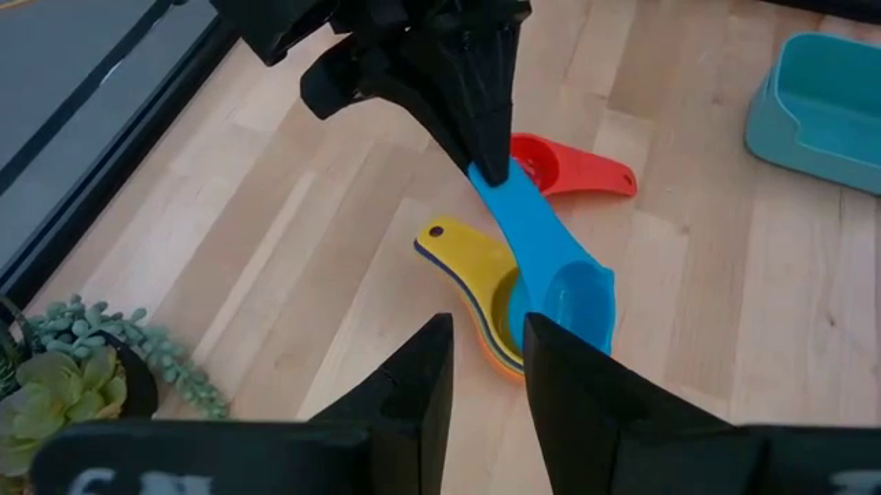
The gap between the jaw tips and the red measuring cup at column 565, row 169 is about 27.8 cm.
